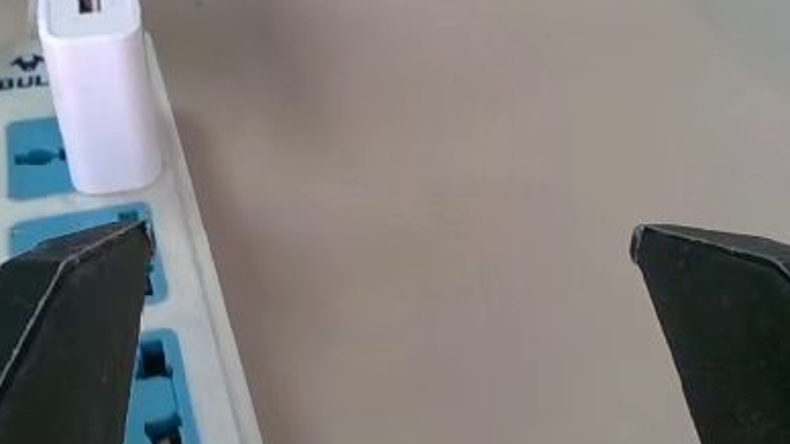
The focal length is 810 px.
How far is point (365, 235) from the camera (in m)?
0.24
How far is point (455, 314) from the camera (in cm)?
22.4
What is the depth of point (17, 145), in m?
0.22
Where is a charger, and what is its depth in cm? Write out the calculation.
Location: (88, 3)
Endpoints: (52, 84), (146, 69)
Apparent size = sqrt((146 - 52)**2 + (84 - 69)**2) = 95 px
Actual size ~ 2.2 cm
Depth = focal length * actual size / apparent size = 810 * 2.2 / 95 = 18.8 cm
